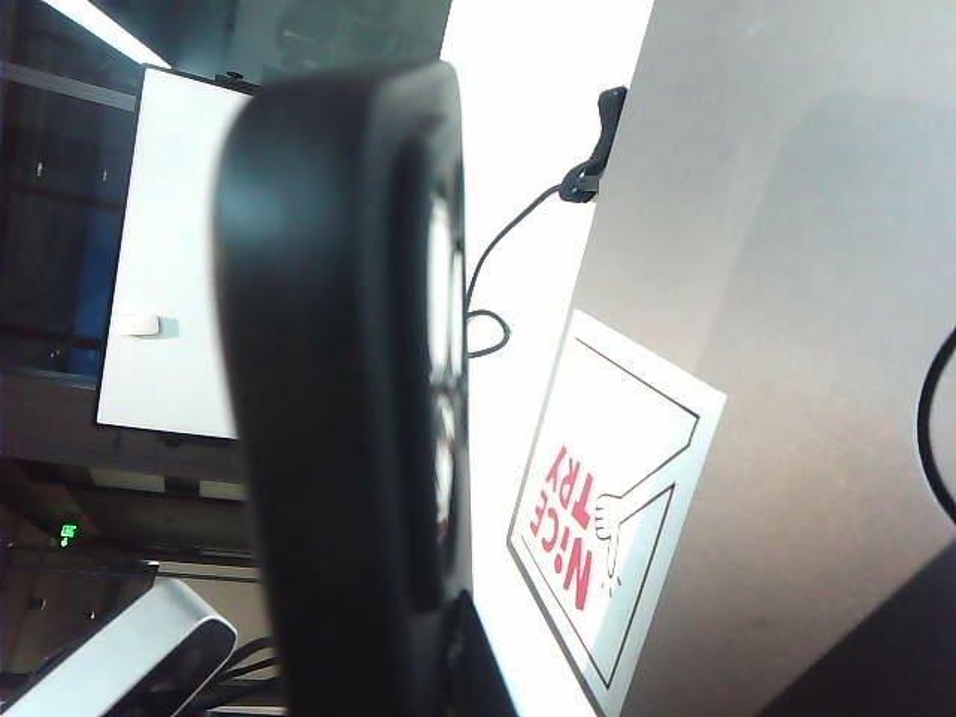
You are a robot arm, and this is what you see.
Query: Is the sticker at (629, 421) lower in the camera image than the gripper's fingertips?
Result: no
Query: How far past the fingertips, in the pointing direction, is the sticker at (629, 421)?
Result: approximately 9.2 centimeters
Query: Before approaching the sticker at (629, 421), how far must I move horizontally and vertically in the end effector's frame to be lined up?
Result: right 4.7 centimeters / down 3.4 centimeters
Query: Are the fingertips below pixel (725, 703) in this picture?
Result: no
